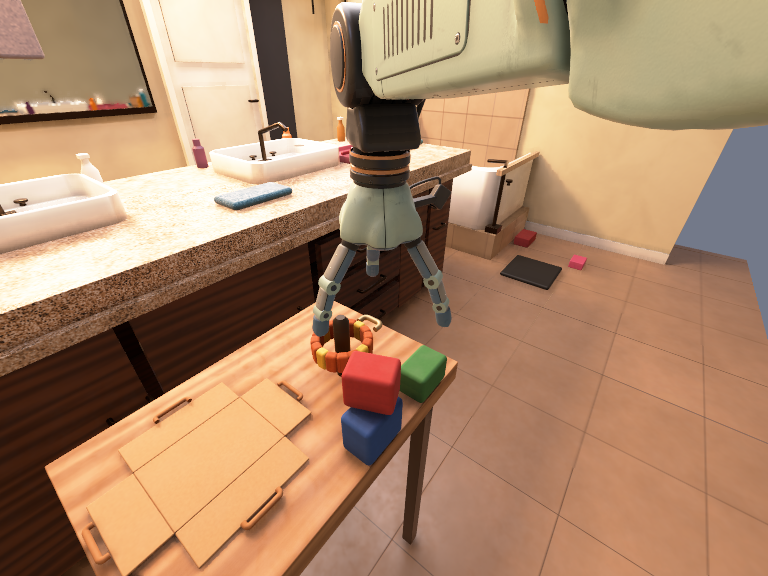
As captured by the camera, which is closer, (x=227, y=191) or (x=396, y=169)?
(x=396, y=169)

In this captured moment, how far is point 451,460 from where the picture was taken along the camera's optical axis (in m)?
1.377

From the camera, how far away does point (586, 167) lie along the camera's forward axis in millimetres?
2841

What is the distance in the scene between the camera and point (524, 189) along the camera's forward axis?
3.163 metres

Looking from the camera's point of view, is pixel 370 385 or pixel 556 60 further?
pixel 370 385

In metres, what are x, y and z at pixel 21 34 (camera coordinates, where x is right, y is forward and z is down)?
(-2.119, 2.007, -1.482)

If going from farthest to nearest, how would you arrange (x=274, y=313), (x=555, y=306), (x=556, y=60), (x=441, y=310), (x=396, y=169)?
(x=555, y=306), (x=274, y=313), (x=441, y=310), (x=396, y=169), (x=556, y=60)

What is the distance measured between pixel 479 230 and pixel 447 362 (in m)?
2.248

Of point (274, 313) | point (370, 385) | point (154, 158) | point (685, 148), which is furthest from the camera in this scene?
point (154, 158)

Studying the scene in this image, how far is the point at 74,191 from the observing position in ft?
4.163

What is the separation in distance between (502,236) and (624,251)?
3.475 ft

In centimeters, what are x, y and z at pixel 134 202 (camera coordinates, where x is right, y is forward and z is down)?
(-91.5, 125.9, -31.3)

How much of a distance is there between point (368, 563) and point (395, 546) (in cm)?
9.8

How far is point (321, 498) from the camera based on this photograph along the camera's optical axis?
49.4cm

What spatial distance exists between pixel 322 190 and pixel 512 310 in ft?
4.845

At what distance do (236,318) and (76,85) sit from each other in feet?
8.123

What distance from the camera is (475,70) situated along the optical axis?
13.6 cm

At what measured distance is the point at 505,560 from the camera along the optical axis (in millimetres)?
1098

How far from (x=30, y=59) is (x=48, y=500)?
8.870ft

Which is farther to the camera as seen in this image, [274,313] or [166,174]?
[166,174]

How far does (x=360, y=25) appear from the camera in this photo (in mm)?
246

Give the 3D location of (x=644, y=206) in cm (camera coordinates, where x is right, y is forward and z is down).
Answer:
(205.9, 271.4, -64.4)

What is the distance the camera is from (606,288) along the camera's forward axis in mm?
2473
